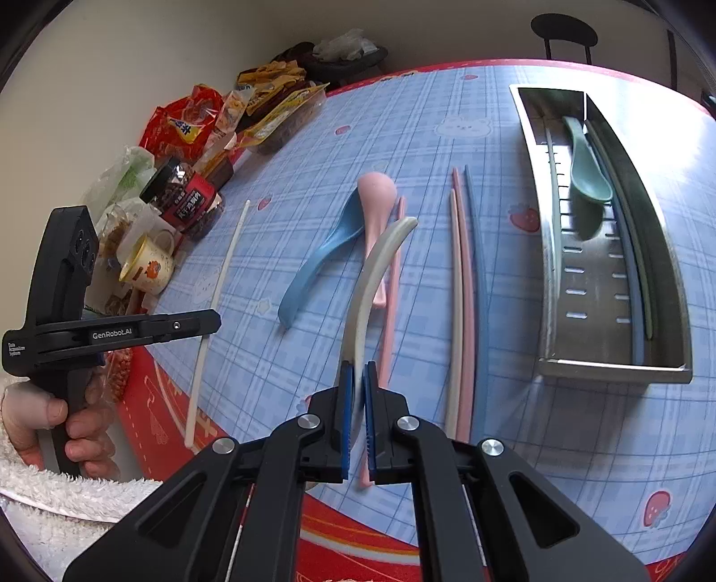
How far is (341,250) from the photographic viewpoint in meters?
0.24

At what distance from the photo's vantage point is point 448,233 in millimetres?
198

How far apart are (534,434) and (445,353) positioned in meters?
0.08

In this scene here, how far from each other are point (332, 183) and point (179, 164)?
0.909 ft

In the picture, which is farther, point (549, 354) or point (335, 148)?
point (335, 148)

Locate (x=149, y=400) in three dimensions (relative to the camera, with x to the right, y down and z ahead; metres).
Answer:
(-0.302, 0.149, 0.298)

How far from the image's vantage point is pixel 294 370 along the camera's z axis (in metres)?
0.21

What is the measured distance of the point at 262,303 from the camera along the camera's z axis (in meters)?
0.26

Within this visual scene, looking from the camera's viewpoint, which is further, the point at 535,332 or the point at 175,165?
the point at 175,165

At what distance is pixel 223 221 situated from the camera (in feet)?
1.32

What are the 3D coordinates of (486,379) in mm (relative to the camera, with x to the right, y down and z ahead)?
(74, 46, 139)

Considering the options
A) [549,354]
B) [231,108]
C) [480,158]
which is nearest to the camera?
[549,354]

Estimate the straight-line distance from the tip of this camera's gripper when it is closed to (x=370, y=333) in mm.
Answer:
64

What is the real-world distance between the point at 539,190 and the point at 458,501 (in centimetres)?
16.6

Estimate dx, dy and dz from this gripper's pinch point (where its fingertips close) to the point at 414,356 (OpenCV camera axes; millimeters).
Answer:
(36, 0, 41)

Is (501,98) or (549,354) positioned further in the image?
(501,98)

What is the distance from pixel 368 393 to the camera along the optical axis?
98mm

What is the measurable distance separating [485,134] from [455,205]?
0.384 feet

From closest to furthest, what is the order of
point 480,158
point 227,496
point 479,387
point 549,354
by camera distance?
point 227,496 < point 549,354 < point 479,387 < point 480,158

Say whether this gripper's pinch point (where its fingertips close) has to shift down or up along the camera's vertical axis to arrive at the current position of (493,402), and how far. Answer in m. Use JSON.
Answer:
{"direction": "down", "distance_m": 0.022}

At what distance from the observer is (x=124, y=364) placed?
1.152 ft

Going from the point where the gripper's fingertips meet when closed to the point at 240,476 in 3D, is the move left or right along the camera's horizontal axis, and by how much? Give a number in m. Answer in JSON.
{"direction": "left", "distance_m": 0.032}

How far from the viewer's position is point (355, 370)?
0.12 meters

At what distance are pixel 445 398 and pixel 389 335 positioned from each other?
5.5 cm

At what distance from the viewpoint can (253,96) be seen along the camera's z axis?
0.72 meters

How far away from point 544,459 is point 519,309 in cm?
9.3

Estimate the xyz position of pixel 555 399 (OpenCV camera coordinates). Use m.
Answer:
(0.111, 0.056, 0.116)
